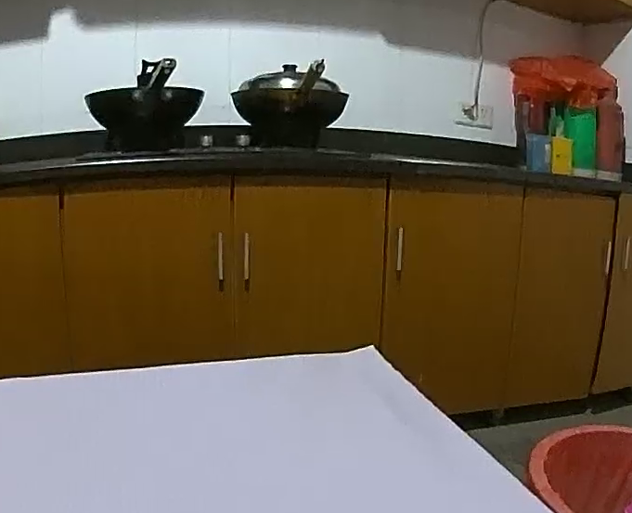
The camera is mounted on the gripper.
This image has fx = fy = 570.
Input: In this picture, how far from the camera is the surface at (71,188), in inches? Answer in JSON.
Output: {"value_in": 44.6}
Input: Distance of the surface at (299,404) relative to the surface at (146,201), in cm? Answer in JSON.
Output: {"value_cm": 74.9}
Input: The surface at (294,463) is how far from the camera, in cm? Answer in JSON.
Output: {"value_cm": 46.1}
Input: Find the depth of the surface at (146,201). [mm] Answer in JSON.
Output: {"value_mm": 1186}
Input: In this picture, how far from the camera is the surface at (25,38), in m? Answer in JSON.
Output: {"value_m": 1.514}
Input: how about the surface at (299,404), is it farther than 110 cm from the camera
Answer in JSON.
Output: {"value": false}
